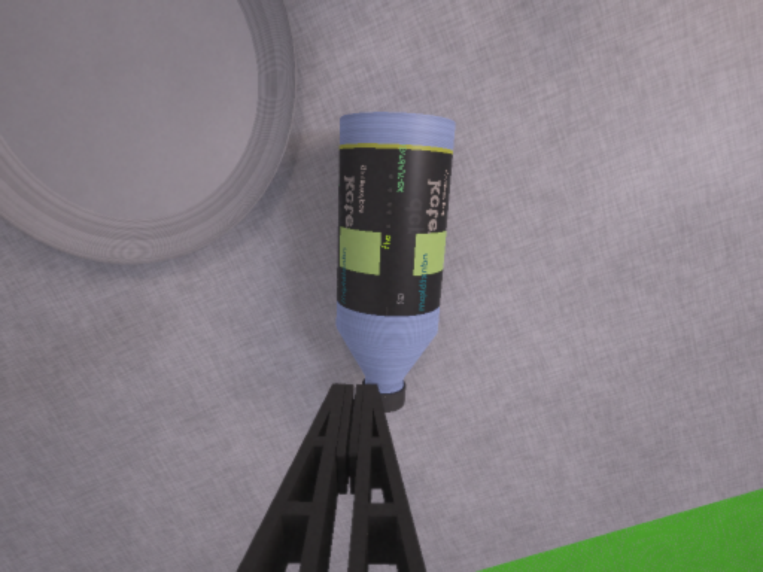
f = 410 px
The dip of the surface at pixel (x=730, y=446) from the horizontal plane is 0°.
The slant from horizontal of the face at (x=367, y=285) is 22°.
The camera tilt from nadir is 15°.
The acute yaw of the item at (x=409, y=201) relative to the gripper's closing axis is 87°.
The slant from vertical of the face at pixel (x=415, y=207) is 70°.
